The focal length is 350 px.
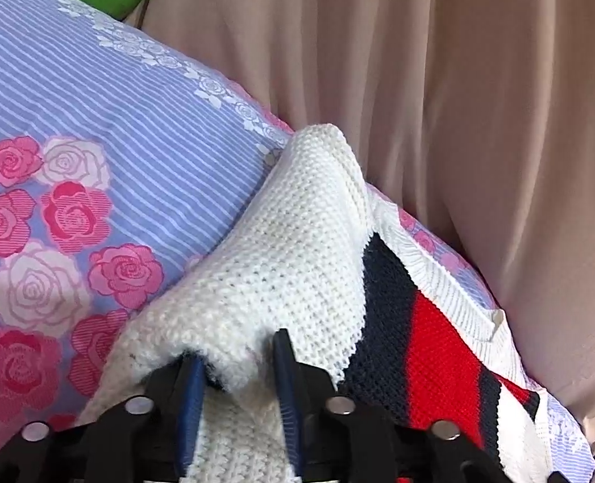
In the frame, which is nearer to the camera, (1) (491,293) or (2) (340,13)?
(2) (340,13)

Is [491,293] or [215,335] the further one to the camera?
[491,293]

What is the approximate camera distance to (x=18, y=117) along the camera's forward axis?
11.9 cm

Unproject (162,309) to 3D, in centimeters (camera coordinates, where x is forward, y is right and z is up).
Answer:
(10.3, -4.2, -2.2)

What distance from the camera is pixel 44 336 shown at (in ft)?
0.286

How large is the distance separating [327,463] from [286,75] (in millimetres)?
377

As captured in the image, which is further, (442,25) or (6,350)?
(442,25)

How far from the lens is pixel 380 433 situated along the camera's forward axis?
0.225 feet

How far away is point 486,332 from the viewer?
11.82 inches

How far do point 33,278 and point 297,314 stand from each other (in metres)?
0.096

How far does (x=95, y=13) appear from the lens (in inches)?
8.62

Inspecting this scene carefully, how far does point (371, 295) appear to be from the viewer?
0.577 ft

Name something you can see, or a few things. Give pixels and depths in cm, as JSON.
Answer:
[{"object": "floral bedsheet", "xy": [12, 106], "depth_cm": 11.9}, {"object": "white knit sweater", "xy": [297, 248], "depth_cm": 14.5}, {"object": "beige curtain", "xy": [466, 78], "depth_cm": 30.2}]

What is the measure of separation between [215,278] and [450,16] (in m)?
0.342

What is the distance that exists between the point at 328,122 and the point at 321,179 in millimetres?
229

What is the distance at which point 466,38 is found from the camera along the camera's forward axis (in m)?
0.278

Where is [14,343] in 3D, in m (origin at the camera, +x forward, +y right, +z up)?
(0.078, -0.086, -0.032)

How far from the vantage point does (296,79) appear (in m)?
0.363
